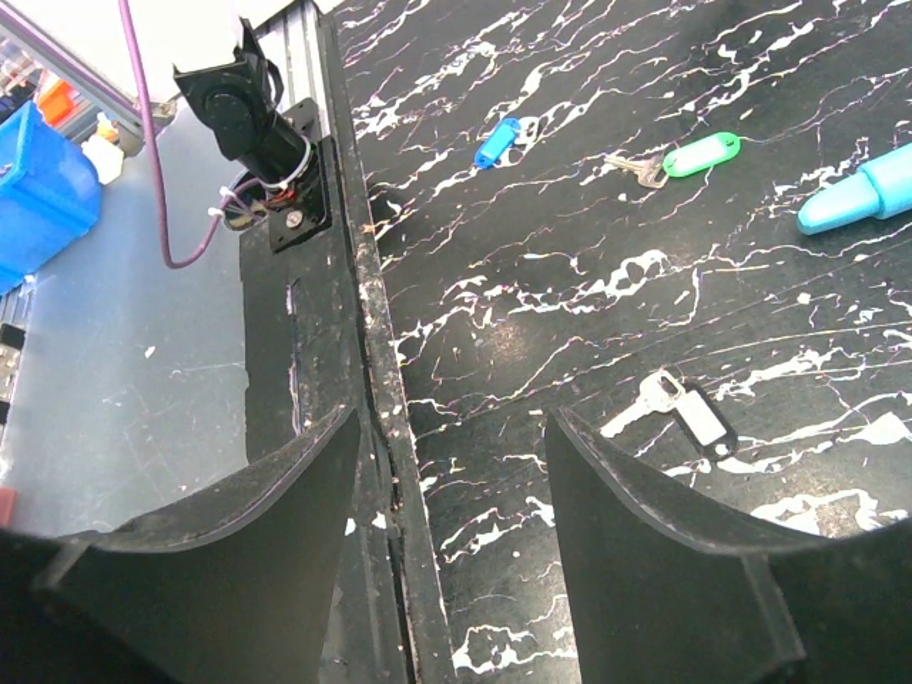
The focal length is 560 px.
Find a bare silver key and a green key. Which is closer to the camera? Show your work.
Bare silver key: pixel (660, 391), depth ≈ 32.6 cm
Green key: pixel (694, 157), depth ≈ 37.1 cm
Comparison: 32.6 < 37.1
Closer to the camera: bare silver key
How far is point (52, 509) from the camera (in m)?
0.555
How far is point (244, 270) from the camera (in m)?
0.561
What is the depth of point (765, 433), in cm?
29.3
